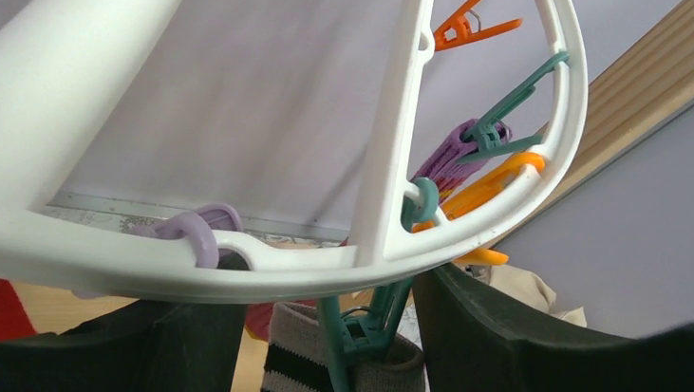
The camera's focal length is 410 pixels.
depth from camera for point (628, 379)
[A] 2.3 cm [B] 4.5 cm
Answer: [B] 4.5 cm
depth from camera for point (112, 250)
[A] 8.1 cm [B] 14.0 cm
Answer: [A] 8.1 cm
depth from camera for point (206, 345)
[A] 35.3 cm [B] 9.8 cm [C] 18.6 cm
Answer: [B] 9.8 cm
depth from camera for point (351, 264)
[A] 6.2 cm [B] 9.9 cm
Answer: [B] 9.9 cm
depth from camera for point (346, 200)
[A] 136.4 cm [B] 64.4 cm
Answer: [B] 64.4 cm
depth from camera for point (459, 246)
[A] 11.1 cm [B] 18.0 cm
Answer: [A] 11.1 cm
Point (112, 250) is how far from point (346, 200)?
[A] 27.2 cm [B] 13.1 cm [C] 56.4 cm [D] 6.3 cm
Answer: [C] 56.4 cm
